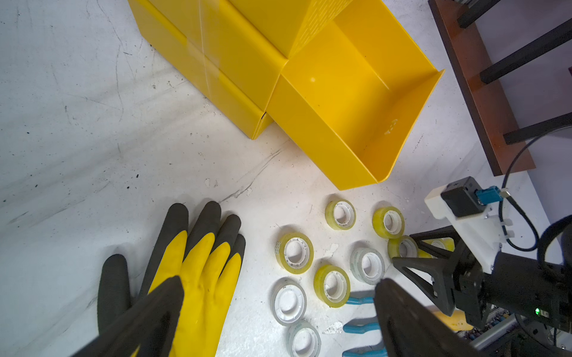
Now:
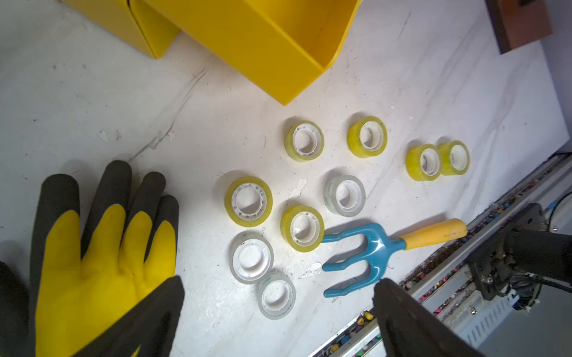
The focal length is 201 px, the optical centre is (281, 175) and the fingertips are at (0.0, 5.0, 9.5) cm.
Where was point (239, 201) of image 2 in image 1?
[287, 250]
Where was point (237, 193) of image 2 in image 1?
[288, 244]
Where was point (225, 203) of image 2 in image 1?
[278, 250]
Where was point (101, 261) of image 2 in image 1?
[190, 273]
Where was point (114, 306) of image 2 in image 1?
[187, 314]
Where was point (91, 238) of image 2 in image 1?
[188, 254]
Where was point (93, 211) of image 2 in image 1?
[193, 234]
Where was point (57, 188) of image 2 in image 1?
[181, 213]
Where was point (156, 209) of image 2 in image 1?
[234, 242]
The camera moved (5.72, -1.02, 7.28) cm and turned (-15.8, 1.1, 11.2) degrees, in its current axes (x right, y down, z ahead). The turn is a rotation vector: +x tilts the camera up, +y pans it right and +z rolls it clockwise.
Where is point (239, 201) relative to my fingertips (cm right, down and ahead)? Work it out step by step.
Match in image 1: (287, 250)
Lens distortion: small
Without the rotation = (287, 250) rotated by (15.8, -1.1, -11.2) degrees = (291, 190)
Parallax in x = 291 - 239 = 52 px
Pixels from centre = 291 - 281 = 10 px
Depth = (focal length * move right - pixels from centre * move ahead) / parallax = (201 * 5.72 - 10 * 7.28) / 52 = (1149.72 - 72.8) / 52 = 1076.92 / 52 = 20.7 cm
Right of the camera: about -4.3 cm
Down from the camera: about 2.5 cm
From the fingertips = (right, down, depth) - fingertips = (-4.3, 2.5, 20.7) - (0.0, 5.0, 9.5) = (-4.3, -2.5, 11.2) cm
Between the fingers? no
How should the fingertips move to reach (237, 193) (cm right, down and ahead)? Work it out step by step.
Match in image 1: (288, 244)
Lens distortion: small
Without the rotation = (288, 244) rotated by (15.8, -1.1, -11.2) degrees = (291, 184)
Parallax in x = 291 - 237 = 54 px
Pixels from centre = 291 - 281 = 10 px
Depth = (focal length * move right - pixels from centre * move ahead) / parallax = (201 * 5.72 - 10 * 7.28) / 54 = (1149.72 - 72.8) / 54 = 1076.92 / 54 = 19.9 cm
Right of the camera = (x - centre x) * depth / focal length = (237 - 281) * 19.9 / 201 = -4.4 cm
Down from the camera = (y - centre y) * depth / focal length = (193 - 175) * 19.9 / 201 = 1.8 cm
From the fingertips = (right, down, depth) - fingertips = (-4.4, 1.8, 19.9) - (0.0, 5.0, 9.5) = (-4.4, -3.2, 10.4) cm
Between the fingers? no
